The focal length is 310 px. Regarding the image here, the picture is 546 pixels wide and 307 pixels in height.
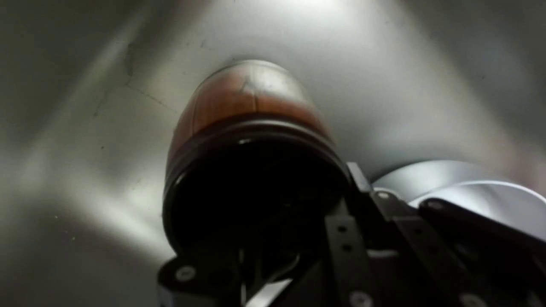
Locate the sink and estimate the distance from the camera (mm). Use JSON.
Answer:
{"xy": [106, 140], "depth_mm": 231}

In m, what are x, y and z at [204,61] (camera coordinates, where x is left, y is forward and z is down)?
(0.048, 0.214, -0.064)

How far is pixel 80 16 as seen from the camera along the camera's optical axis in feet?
0.643

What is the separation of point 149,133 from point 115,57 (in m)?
0.056

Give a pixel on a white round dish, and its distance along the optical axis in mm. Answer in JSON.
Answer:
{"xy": [439, 175], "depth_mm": 234}

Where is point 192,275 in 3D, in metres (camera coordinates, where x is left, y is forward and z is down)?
(0.022, 0.084, 0.032)

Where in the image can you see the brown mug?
[256, 100]

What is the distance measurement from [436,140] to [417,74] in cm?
5.9

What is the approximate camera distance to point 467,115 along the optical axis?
0.811 ft

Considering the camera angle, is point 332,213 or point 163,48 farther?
point 163,48

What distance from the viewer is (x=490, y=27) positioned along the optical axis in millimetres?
220

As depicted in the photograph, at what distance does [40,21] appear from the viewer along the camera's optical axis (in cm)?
19.5

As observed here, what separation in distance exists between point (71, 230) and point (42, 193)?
0.038 m

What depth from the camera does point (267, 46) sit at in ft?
0.701

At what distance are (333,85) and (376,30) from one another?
4.6 cm

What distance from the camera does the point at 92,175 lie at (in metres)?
0.241

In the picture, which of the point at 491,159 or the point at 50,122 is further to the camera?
the point at 491,159

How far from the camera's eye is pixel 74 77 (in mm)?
211

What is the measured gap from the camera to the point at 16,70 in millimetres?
205
